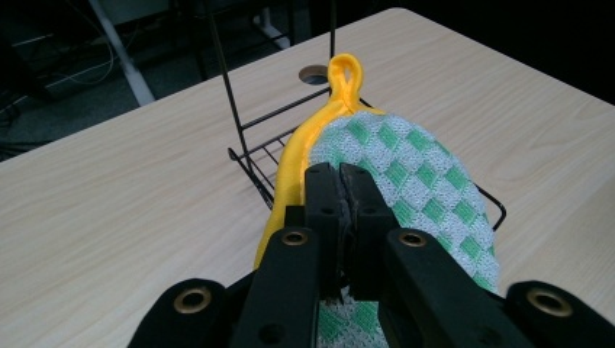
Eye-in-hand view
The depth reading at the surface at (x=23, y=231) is 1 foot.
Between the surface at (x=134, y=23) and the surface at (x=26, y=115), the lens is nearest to the surface at (x=26, y=115).
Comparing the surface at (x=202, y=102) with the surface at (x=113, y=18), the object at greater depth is the surface at (x=113, y=18).
